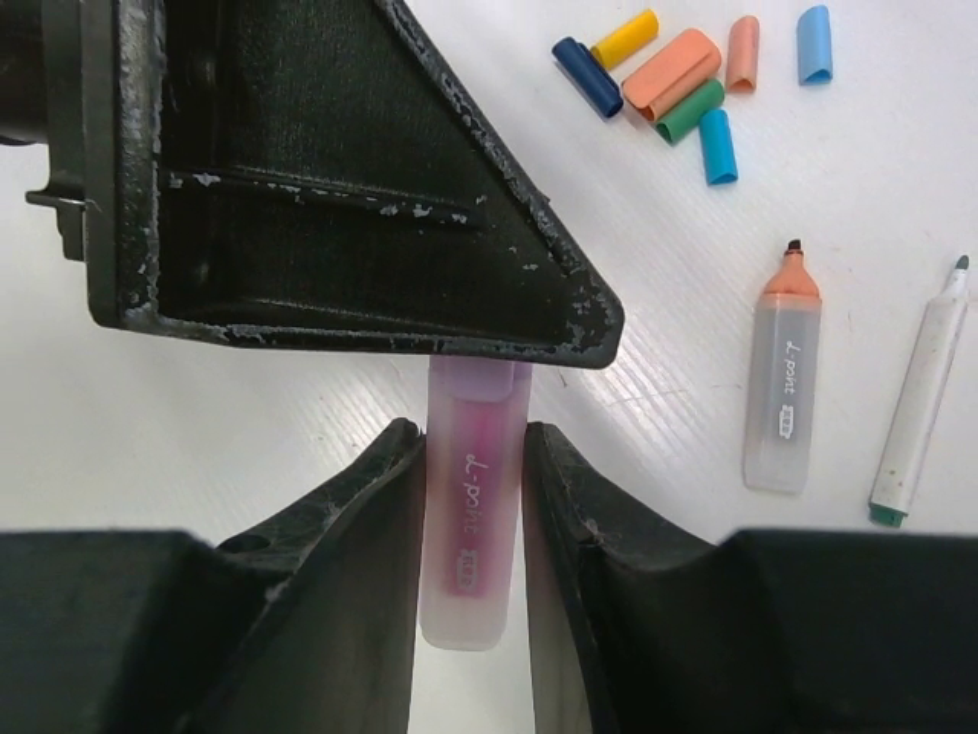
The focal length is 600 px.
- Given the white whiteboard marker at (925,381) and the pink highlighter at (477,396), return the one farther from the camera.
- The white whiteboard marker is deeper.
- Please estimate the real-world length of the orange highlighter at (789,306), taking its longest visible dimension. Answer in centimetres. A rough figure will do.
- My estimate is 10 cm.
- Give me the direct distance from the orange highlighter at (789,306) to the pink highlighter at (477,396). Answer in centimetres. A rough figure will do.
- Straight line: 17 cm.
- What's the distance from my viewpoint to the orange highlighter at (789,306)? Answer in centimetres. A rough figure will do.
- The depth is 24 cm.
